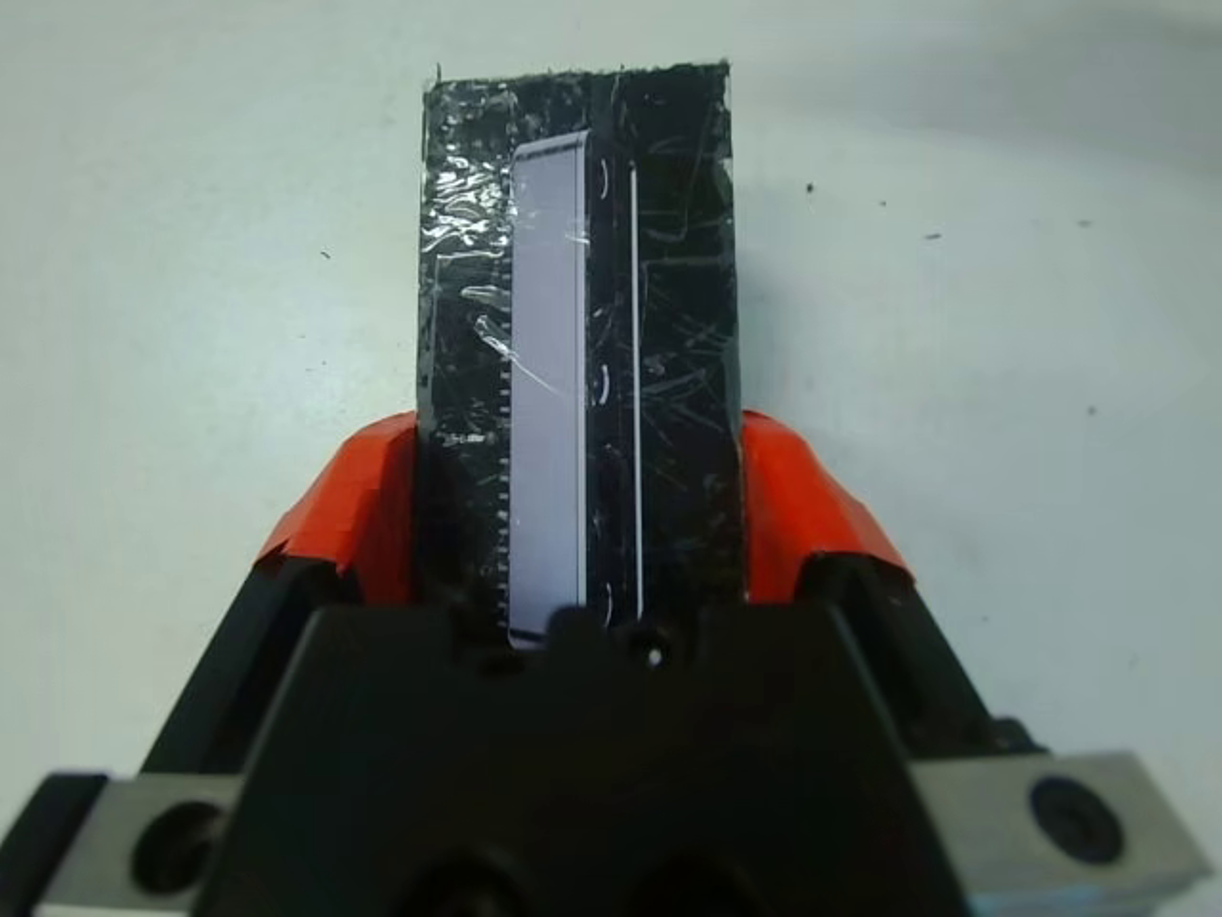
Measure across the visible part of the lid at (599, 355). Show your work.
True size ≈ 6.1 cm
Edge pixels: (418, 362), (735, 351)
Size in pixels = √((735 - 418)² + (362 - 351)²) = 317 px
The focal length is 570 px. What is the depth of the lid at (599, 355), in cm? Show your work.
Depth = focal length · true size / size in pixels = 570 · 6.1 / 317 = 11.0 cm
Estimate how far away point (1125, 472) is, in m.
0.121
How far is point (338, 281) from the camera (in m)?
0.150
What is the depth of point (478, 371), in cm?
11.1
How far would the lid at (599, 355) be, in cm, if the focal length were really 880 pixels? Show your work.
Depth = focal length · true size / size in pixels = 880 · 6.1 / 317 = 16.9 cm
